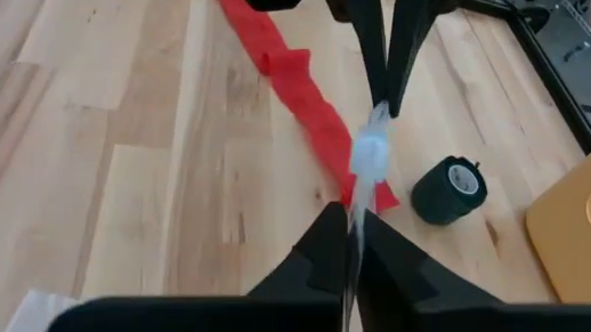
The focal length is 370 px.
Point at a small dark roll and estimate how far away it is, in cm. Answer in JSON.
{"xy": [447, 191], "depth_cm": 32.4}
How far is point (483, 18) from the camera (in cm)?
63.4
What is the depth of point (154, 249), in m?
0.261
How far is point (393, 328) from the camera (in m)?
0.068
